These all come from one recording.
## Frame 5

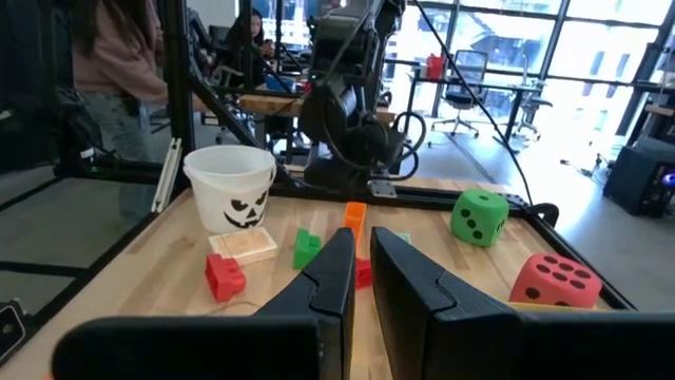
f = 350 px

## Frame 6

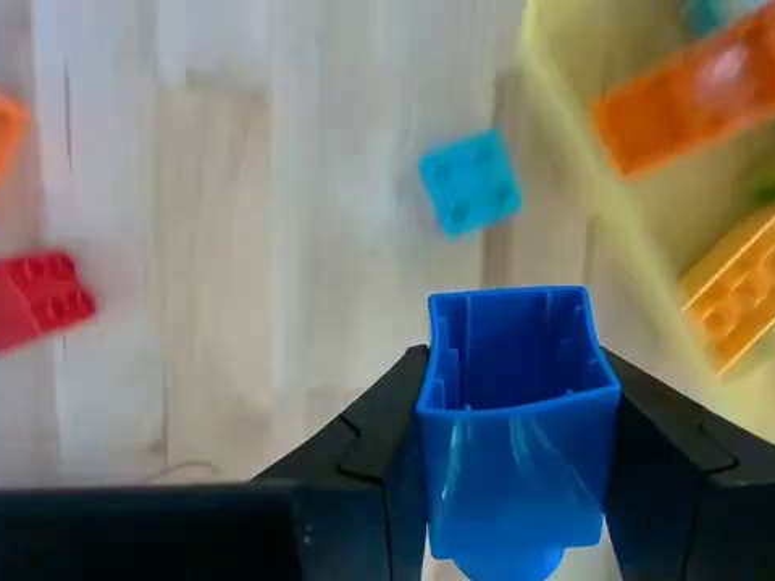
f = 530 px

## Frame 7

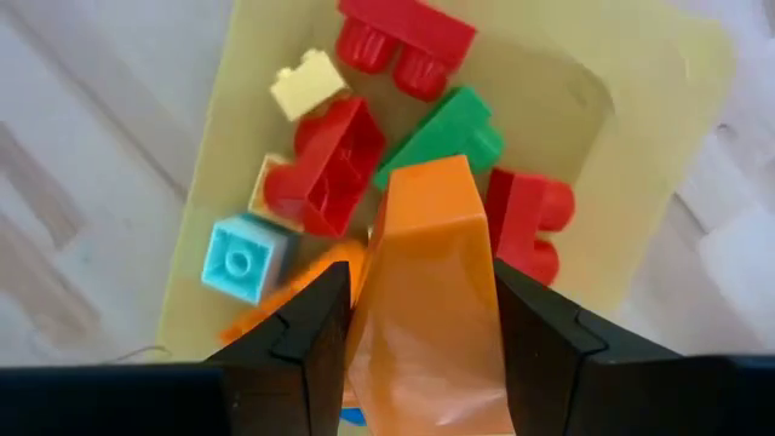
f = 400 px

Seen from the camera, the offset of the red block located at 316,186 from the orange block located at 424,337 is 3.9 cm to the left, 4.0 cm up and 8.5 cm forward.
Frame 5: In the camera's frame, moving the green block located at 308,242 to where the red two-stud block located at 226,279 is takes 9.6 cm to the left, 3.2 cm down and 9.6 cm back.
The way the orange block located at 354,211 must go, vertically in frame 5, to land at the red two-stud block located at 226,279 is down.
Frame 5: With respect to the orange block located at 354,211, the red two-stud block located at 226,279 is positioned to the left in the frame.
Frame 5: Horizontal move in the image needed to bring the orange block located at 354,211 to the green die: right.
